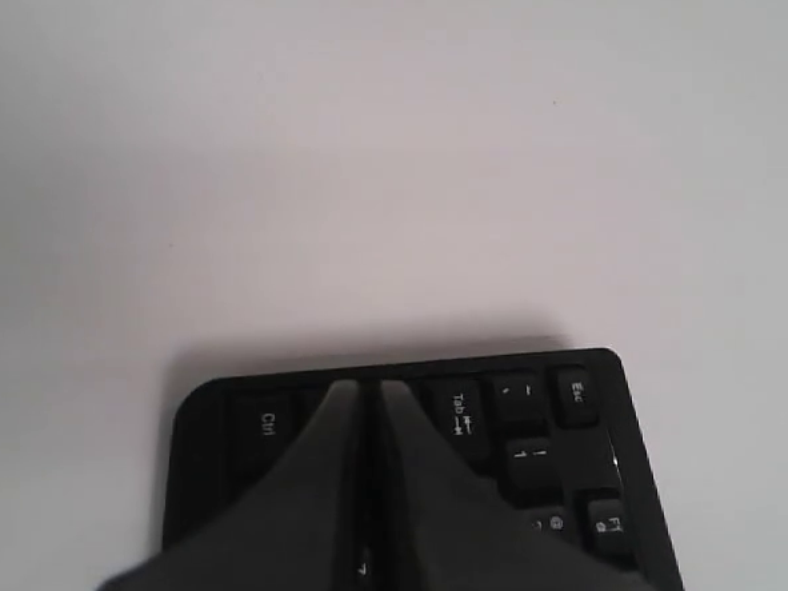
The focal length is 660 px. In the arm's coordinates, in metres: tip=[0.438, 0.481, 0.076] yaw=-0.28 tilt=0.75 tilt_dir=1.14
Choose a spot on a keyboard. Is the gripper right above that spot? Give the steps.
Keyboard: at (543, 427)
Going straight down, the gripper lands at: (320, 496)
Gap right in the image ≈ 0.064 m
Gap up in the image ≈ 0.020 m
Image right, in the arm's axes = (cos(yaw), sin(yaw)) = (cos(-0.28), sin(-0.28)) = (0.961, -0.276)
Image up, in the arm's axes = (-sin(yaw), cos(yaw)) = (0.276, 0.961)
Move = gap right × image right + gap up × image up = 0.064 × (0.961, -0.276) + 0.020 × (0.276, 0.961) = (0.067, 0.002) m
New position = tip + move = (0.438, 0.481) + (0.067, 0.002) = (0.505, 0.483) m
Distance to move = √(0.067² + 0.002²) = 0.067 m
Lined up (within 0.02 m)? 0.067 ≥ 0.02, so no
